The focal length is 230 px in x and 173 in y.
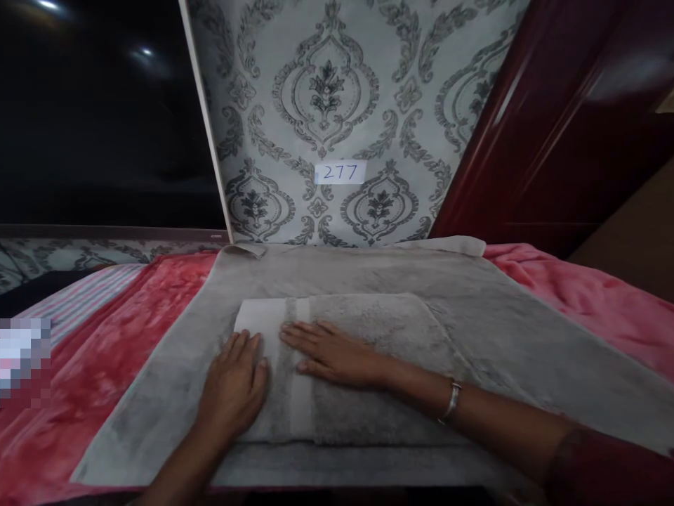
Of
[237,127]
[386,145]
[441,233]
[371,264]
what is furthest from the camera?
[441,233]

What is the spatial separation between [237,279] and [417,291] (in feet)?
1.484

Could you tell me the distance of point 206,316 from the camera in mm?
420

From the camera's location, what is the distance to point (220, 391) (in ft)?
0.855

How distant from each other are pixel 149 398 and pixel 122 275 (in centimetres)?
47.5

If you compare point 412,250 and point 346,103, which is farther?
point 412,250

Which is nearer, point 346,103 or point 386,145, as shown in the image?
point 346,103

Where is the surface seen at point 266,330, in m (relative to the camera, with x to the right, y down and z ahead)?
(-0.126, 0.179, 0.383)

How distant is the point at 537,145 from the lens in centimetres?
61.3

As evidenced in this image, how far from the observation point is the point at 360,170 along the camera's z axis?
59.2 cm

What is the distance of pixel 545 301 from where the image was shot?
0.626 meters

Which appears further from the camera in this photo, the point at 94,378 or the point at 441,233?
the point at 441,233

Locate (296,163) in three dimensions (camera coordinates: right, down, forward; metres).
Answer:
(-0.102, -0.290, 0.549)

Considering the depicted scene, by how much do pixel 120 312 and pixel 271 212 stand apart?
1.505 feet

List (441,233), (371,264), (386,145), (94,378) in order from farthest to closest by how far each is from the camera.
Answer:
1. (441,233)
2. (371,264)
3. (386,145)
4. (94,378)

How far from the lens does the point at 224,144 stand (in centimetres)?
49.3

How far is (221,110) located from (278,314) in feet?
1.879

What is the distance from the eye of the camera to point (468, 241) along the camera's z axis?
2.394 ft

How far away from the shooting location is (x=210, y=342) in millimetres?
365

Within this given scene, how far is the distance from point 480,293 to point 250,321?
1.791ft

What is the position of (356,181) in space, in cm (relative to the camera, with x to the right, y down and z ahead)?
(4.5, -24.7, 60.9)

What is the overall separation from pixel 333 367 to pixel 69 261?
3.051 ft

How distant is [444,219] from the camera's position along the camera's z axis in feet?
2.374
